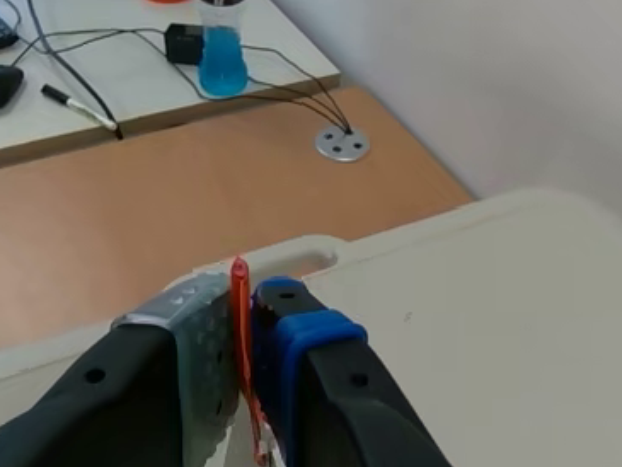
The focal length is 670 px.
Question: open gripper how much for the blue solution @ <224, 72>? I need it in cm.
Answer: 5.9 cm

Question: wondering how long the blue solution @ <224, 72> is
I need it in cm.
Answer: 9.1 cm

